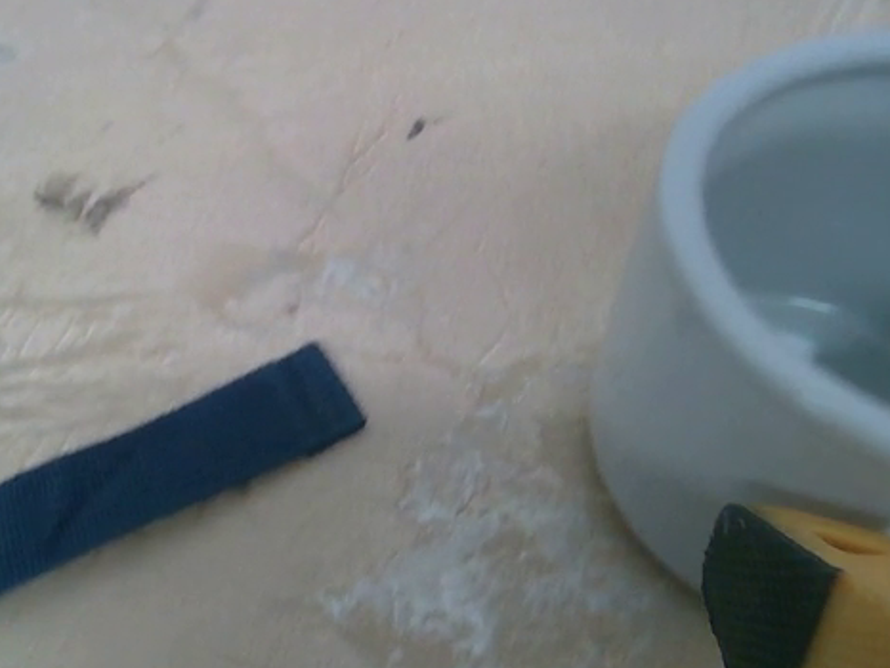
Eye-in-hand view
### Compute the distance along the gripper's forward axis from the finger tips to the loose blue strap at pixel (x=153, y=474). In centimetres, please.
5.7 cm

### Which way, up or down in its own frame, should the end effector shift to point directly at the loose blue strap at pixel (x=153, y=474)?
down

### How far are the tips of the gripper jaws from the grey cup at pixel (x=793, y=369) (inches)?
2.3 in

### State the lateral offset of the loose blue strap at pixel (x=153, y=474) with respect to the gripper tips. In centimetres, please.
left 4.1 cm

